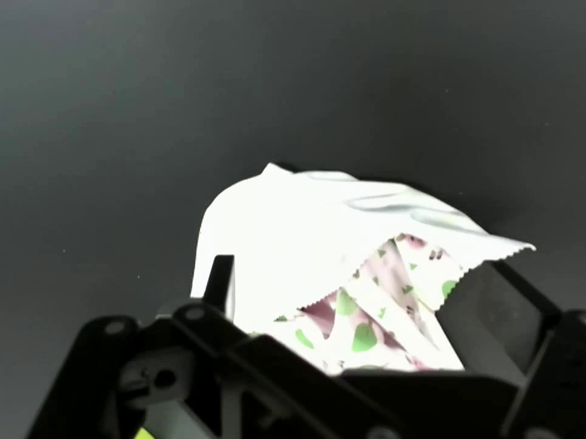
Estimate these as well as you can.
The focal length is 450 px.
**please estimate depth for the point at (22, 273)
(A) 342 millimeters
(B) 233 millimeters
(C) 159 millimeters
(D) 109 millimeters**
(A) 342 millimeters

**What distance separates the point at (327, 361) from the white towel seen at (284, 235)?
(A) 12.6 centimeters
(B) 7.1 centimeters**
(B) 7.1 centimeters

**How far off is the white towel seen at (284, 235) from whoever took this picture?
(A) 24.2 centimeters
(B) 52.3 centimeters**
(A) 24.2 centimeters

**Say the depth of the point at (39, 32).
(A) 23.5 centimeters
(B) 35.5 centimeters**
(A) 23.5 centimeters

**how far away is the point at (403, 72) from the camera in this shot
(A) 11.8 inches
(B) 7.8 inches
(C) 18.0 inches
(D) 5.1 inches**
(B) 7.8 inches

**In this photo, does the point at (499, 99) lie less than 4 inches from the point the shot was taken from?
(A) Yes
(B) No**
(B) No

